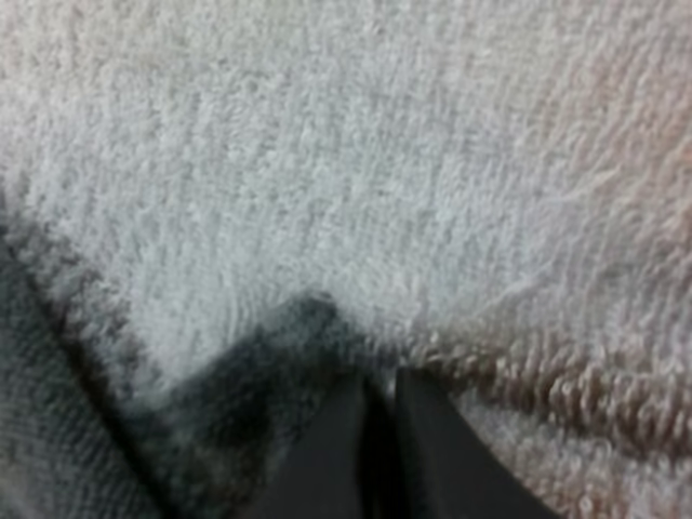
1. what depth is the spot at pixel column 245, row 423 at
Give it in millimeters.
125 millimeters or so.
2. From the camera, how far is the spot at pixel column 417, row 304, in millimeters?
114 millimeters or so.
3. Distance of the spot at pixel column 40, row 411 from the lens, in millimeters?
137 millimeters, roughly.
4. What's the camera's distance to the spot at pixel column 93, row 95, in millimeters?
I'd say 135 millimeters.
5. Give an estimate of the distance between the spot at pixel column 263, row 361 and the spot at pixel column 295, row 254. Give it in millimeters.
About 21 millimeters.
